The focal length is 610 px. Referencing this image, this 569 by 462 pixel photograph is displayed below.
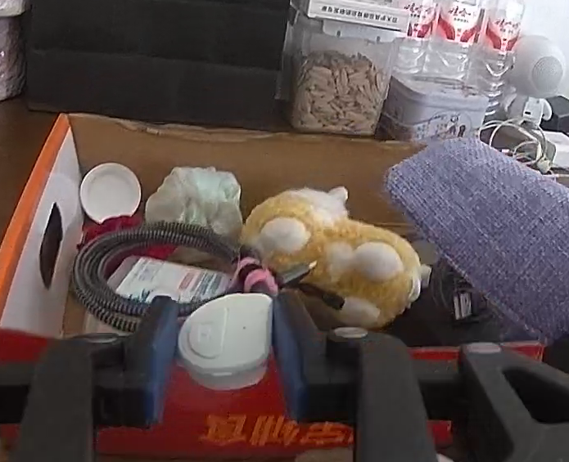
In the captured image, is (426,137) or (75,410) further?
(426,137)

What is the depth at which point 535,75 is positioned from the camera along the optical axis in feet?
2.379

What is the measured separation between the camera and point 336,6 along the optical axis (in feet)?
1.725

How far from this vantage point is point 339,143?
43.2cm

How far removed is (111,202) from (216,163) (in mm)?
77

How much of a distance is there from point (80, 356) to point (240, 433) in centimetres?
17.1

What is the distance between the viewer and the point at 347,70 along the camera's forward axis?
24.17 inches

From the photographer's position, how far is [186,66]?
1.917ft

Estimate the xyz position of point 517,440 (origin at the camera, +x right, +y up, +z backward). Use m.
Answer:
(0.029, -0.027, -0.070)

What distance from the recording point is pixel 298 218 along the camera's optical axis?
32.3 centimetres

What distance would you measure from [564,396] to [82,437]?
0.227 feet

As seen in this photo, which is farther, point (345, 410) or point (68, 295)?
point (68, 295)

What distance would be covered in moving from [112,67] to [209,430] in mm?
433

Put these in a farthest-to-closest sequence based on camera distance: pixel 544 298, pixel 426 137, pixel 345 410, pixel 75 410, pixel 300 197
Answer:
pixel 426 137 → pixel 300 197 → pixel 544 298 → pixel 345 410 → pixel 75 410

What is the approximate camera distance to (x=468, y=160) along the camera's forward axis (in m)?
0.204

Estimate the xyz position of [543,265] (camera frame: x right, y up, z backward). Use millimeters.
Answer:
(80, -12, -177)

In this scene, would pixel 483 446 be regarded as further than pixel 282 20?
No

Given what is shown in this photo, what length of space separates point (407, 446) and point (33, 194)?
26.3 centimetres

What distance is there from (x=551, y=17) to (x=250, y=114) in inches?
18.22

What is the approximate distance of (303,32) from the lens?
1.934 feet

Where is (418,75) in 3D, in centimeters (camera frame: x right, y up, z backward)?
(16.0, 17.9, -69.0)

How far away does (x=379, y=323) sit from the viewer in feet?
1.049

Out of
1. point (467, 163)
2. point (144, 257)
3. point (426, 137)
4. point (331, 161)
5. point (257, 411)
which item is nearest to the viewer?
point (467, 163)
